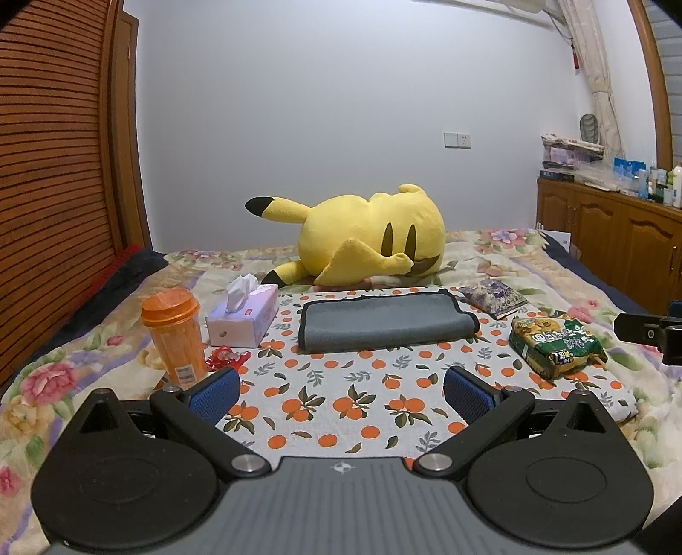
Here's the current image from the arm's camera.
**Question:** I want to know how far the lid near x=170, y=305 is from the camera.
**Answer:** 35.8 centimetres

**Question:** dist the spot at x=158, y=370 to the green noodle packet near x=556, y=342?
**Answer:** 65.1 centimetres

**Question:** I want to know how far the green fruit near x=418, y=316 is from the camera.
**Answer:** No green fruit in view, so I can't say.

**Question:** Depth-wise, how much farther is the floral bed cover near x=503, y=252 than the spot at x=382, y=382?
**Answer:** 58.6 centimetres

